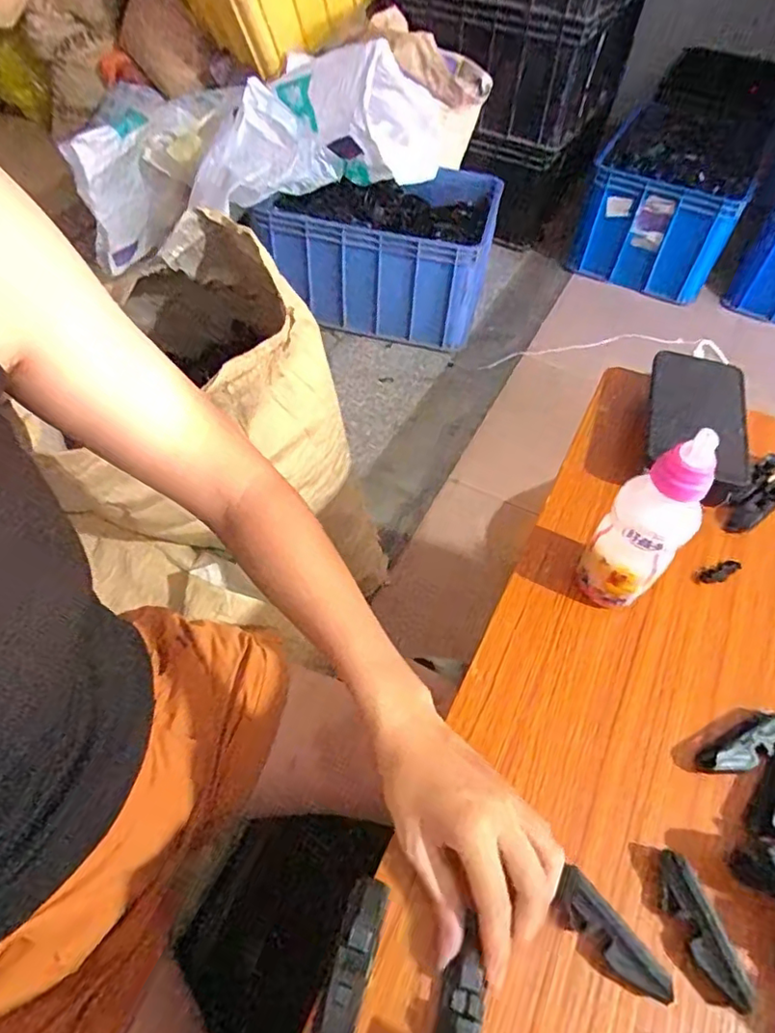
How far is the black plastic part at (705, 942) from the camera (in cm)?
31.5
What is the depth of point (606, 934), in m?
0.30
